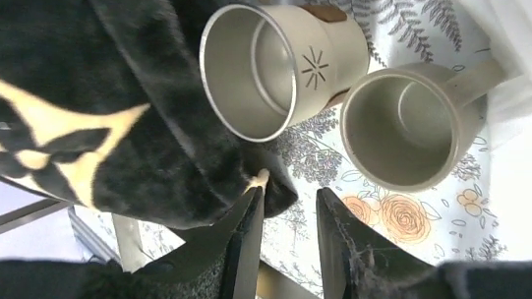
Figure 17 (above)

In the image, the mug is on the right.
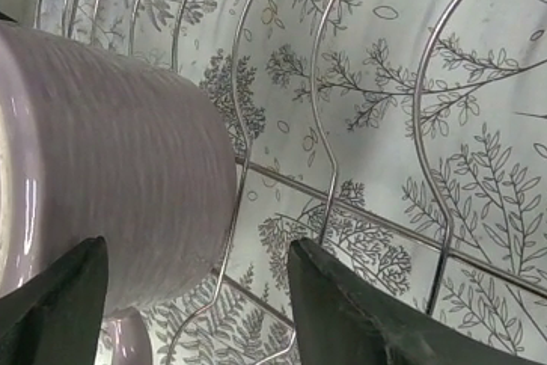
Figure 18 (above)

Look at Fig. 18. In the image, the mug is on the left.
